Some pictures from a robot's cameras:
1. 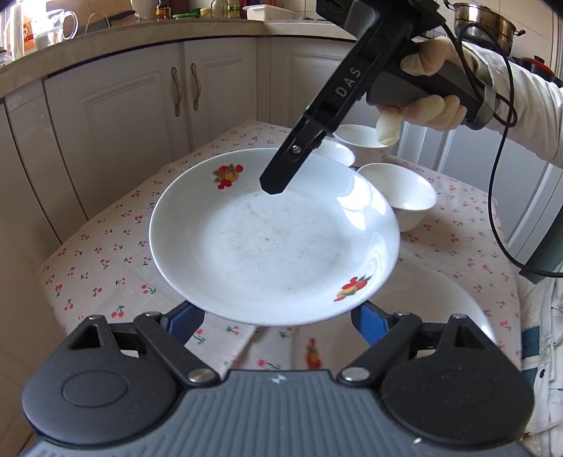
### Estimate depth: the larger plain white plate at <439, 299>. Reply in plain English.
It's roughly 8.6 in from the lens.

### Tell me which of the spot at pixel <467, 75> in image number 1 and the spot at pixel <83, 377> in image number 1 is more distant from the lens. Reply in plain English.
The more distant is the spot at pixel <467, 75> in image number 1.

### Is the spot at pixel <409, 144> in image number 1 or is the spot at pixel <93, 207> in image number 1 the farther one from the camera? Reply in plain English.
The spot at pixel <409, 144> in image number 1 is the farther one.

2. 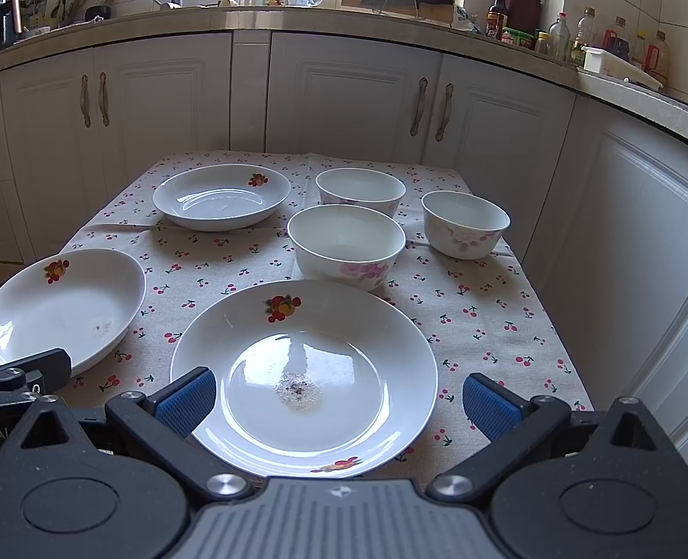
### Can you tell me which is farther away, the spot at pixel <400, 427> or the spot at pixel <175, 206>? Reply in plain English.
That's the spot at pixel <175, 206>.

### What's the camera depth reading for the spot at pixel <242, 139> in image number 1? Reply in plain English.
The spot at pixel <242, 139> in image number 1 sits about 20.4 in away.

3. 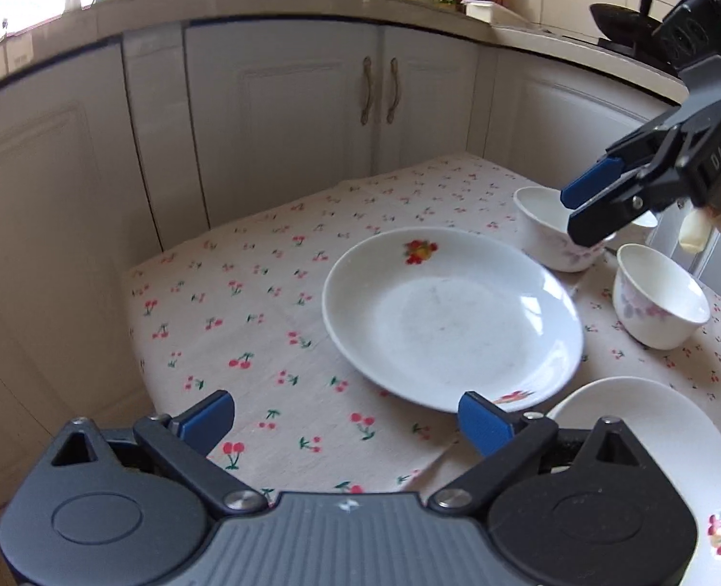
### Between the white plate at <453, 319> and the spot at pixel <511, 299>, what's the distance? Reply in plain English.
I get 2.2 in.

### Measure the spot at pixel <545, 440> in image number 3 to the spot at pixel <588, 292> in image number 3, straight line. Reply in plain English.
I'd say 10.9 in.

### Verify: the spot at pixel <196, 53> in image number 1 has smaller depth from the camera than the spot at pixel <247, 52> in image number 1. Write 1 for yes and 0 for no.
1

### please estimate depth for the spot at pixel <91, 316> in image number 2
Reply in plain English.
About 11.7 in.

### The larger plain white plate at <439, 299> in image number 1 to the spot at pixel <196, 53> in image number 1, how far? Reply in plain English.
The distance is about 30.4 in.

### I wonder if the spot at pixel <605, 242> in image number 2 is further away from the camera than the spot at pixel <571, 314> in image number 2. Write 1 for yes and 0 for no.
0

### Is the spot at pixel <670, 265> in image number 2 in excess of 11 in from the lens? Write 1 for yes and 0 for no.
1

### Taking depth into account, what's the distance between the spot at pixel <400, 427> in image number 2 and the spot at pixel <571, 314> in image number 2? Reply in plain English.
Roughly 31.1 in in a straight line.

